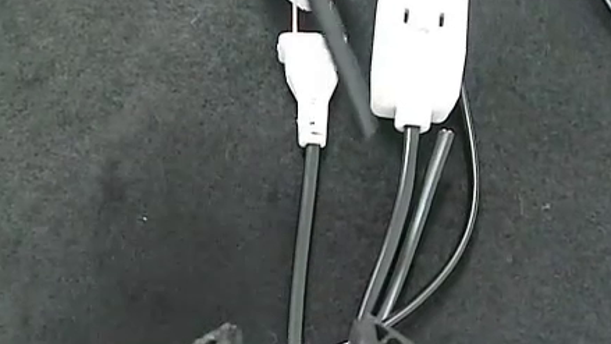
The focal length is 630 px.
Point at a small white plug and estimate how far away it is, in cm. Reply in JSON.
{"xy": [311, 73], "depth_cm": 21.4}
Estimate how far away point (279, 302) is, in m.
0.206
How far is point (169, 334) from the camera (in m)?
0.203
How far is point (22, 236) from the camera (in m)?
0.208
